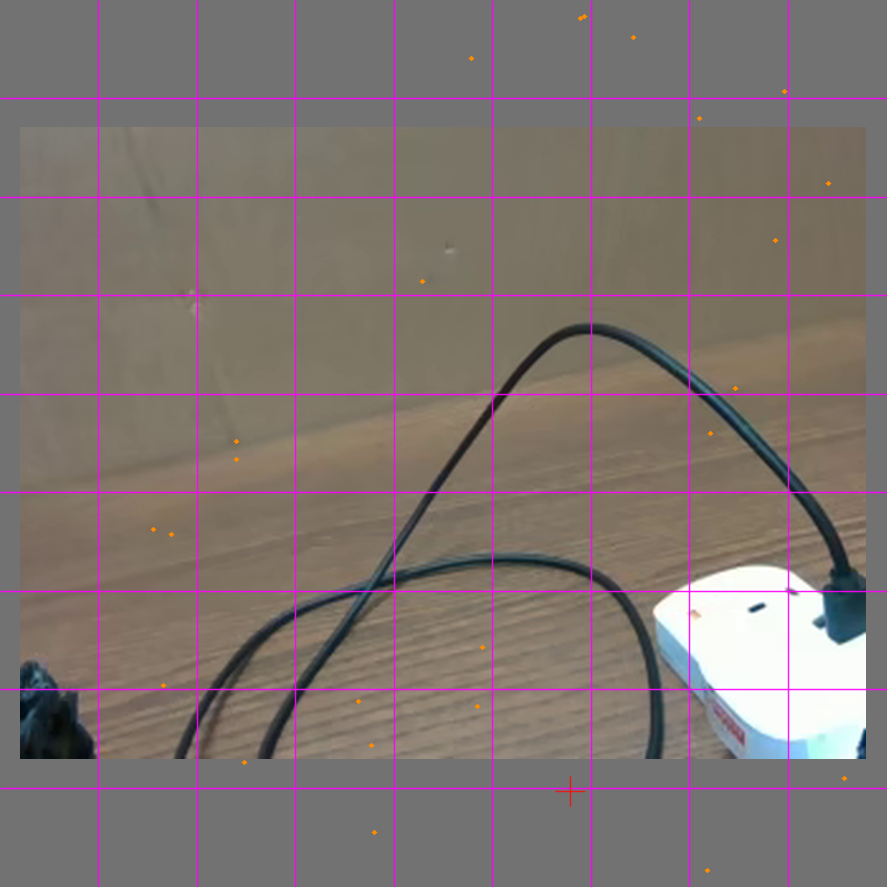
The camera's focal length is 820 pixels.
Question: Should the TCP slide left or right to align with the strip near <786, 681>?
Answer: right

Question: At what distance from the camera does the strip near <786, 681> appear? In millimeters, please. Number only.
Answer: 260

